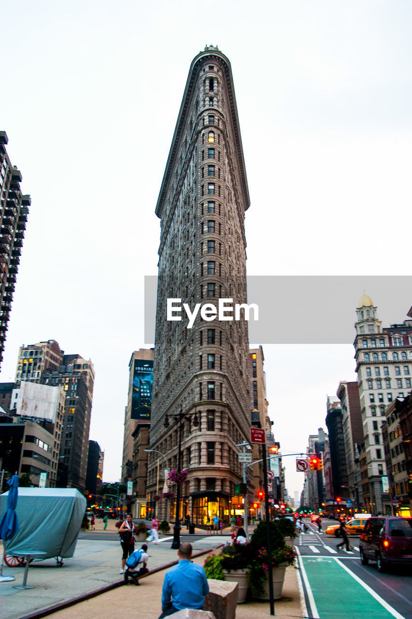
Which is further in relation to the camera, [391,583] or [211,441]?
[211,441]

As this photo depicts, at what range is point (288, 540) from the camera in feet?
79.2

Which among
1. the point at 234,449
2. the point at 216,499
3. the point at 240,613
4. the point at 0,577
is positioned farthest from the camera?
the point at 234,449

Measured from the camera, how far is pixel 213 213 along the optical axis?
75.0 m

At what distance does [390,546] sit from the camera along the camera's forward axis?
17.4 metres

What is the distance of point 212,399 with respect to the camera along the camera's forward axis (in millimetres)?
63156

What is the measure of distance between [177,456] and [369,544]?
175ft

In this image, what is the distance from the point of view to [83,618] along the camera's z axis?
9.80m

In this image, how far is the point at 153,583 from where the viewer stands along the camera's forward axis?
14.9 metres

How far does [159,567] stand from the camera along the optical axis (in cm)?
1812

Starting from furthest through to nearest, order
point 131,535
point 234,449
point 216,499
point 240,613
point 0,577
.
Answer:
point 234,449
point 216,499
point 131,535
point 0,577
point 240,613

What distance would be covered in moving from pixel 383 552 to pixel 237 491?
51.2ft

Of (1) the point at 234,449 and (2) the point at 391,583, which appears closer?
(2) the point at 391,583

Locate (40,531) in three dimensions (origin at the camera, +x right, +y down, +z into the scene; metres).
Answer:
(-5.81, 7.78, 16.98)

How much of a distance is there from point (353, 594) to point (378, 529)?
5.91 meters

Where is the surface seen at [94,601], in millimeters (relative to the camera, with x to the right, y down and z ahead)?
(-2669, 7004, 11641)

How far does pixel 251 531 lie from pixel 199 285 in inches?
1357

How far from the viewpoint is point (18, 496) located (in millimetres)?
16828

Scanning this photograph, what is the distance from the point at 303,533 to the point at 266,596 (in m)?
45.1

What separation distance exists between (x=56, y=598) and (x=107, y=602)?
1.26 meters

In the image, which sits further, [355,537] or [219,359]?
[219,359]

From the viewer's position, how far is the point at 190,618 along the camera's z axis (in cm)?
552

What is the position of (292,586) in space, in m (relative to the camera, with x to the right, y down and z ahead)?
(2.64, 8.38, 14.69)
